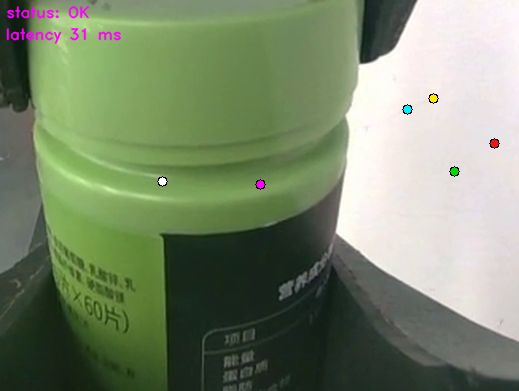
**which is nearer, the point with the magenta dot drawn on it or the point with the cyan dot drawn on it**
The point with the magenta dot drawn on it, I think.

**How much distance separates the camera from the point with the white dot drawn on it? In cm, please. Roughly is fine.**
Approximately 8cm.

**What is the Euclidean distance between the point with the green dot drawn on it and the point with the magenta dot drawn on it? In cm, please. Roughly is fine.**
That's roughly 30cm.

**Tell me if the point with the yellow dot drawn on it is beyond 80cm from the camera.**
No.

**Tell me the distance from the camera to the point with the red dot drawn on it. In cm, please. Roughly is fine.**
Depth: 36cm.

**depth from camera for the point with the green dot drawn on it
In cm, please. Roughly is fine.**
Somewhere near 36cm.

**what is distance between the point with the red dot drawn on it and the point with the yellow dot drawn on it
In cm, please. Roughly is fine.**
Close to 4cm.

